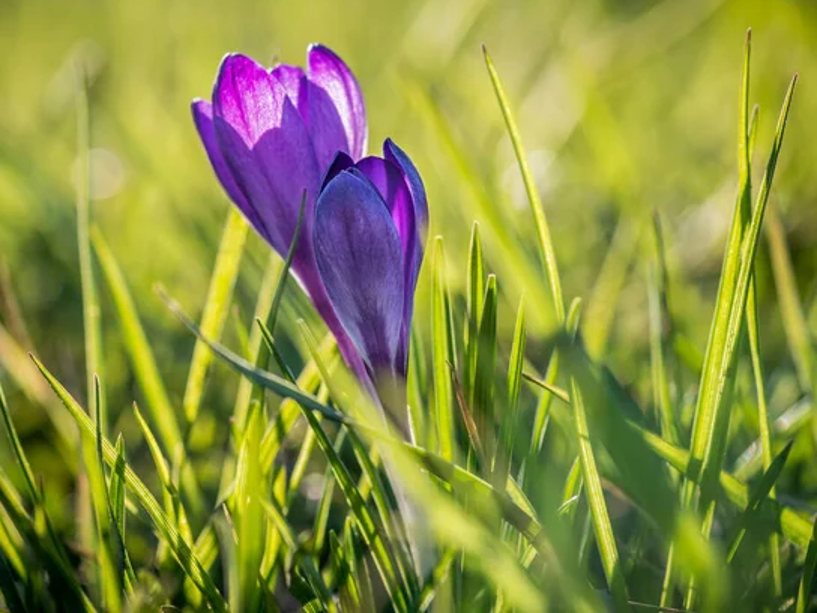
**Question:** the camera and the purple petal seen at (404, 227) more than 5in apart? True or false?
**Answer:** true

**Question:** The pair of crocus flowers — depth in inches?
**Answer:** I'd say 7.5in.

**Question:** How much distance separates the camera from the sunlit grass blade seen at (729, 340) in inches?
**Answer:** 7.8in, roughly.

